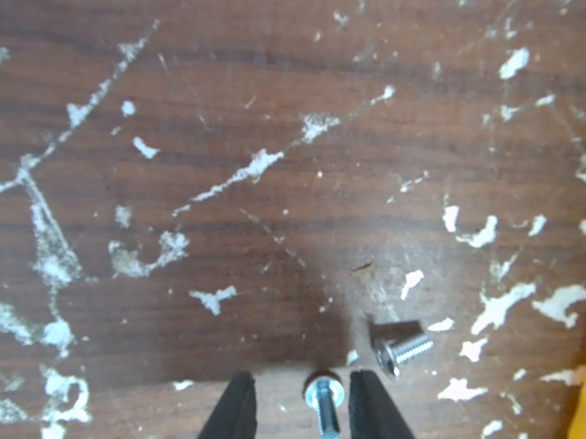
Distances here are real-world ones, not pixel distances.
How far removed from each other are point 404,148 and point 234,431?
73 millimetres

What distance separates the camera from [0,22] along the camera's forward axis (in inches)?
2.82

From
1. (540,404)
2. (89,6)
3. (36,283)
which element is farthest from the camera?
(540,404)

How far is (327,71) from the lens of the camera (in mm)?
79

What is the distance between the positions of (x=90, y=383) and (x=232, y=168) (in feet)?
0.244

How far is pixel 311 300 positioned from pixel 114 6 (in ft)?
0.274

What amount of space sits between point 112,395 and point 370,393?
0.077 metres

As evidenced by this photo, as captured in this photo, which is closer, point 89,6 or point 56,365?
point 89,6

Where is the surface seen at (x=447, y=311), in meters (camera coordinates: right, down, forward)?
(0.047, 0.026, 0.103)

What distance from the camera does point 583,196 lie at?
0.306 ft

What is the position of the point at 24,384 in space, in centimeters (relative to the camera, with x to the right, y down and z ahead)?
(-7.8, 4.5, 10.2)

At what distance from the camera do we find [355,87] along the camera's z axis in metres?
0.080

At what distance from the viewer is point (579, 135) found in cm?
8.8

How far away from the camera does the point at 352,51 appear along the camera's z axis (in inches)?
3.05

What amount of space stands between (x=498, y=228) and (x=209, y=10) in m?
0.092

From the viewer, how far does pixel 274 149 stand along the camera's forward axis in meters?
0.084

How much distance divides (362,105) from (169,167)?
0.050 metres

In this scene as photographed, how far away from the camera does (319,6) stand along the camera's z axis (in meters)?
0.074

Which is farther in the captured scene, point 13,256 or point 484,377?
point 484,377

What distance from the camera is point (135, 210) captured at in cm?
8.7

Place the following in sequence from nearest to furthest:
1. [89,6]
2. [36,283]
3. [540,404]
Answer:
[89,6] < [36,283] < [540,404]

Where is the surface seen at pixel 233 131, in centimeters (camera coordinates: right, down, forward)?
(-1.4, -2.0, 8.2)

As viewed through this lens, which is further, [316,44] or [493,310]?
[493,310]
